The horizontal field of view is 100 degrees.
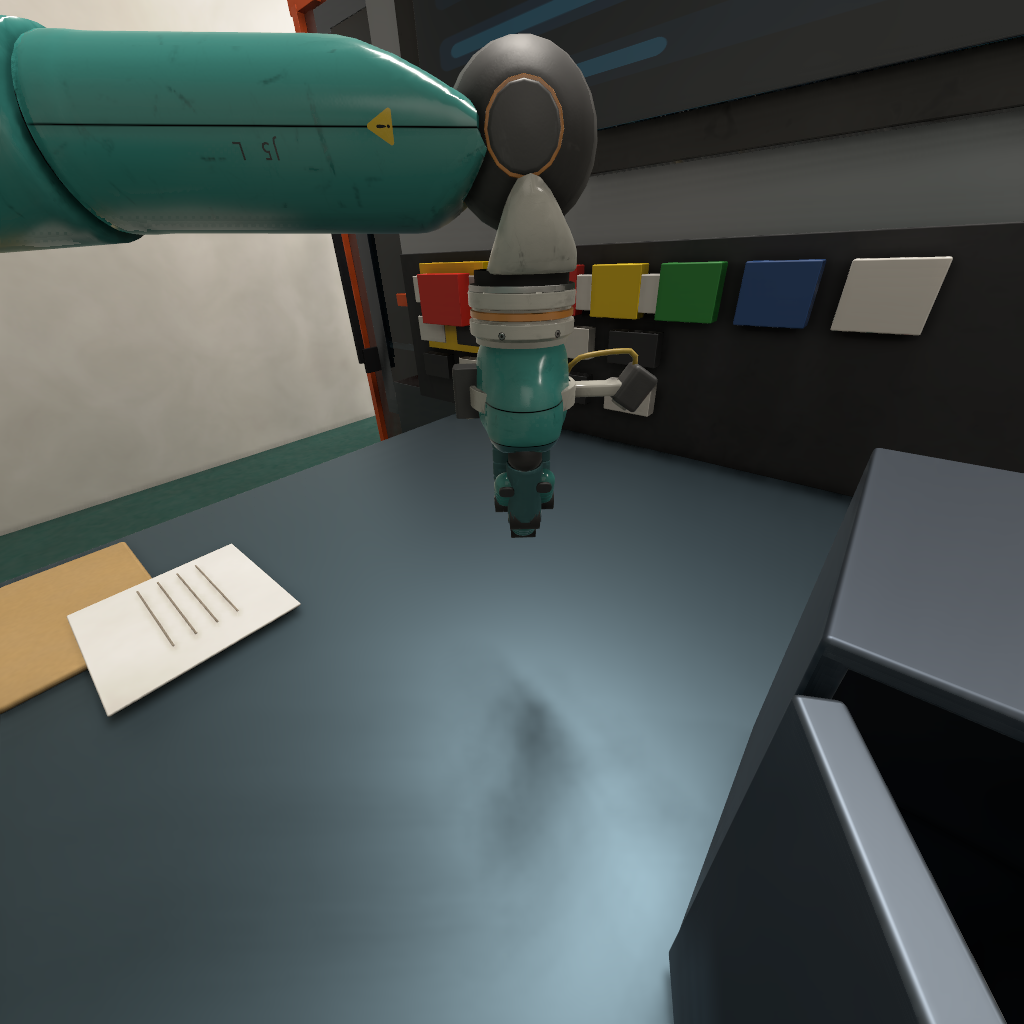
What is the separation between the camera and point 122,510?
90.77 inches

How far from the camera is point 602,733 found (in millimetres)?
340

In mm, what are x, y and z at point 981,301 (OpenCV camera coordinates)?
(529, -237, 480)

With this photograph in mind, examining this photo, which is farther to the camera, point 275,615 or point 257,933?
point 275,615

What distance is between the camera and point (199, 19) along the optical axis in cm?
210.7

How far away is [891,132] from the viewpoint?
0.52 meters

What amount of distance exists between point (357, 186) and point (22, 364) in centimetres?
294.4

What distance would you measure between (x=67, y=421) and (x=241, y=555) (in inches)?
101.69

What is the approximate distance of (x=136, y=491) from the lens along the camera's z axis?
2.49 metres

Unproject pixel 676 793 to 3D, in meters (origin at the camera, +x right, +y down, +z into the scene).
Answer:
(0.116, 0.199, 0.301)

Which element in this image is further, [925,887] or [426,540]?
[426,540]

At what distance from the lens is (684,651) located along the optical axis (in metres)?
0.41

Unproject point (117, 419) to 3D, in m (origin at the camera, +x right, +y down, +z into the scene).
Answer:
(-2.158, -0.506, 2.327)

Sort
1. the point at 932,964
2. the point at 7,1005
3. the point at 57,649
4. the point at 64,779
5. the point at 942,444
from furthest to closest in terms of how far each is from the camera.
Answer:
the point at 942,444 → the point at 57,649 → the point at 64,779 → the point at 7,1005 → the point at 932,964

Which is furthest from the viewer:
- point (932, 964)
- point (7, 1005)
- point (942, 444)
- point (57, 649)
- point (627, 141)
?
point (627, 141)

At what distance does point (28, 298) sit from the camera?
1964 mm

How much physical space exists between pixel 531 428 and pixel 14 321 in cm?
298.5

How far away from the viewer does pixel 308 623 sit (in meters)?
0.46

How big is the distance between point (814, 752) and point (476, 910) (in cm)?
25.1

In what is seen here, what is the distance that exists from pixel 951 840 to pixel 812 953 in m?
0.29

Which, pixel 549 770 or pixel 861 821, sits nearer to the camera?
pixel 861 821

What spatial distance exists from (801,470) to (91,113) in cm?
80.1

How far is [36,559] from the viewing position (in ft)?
6.36
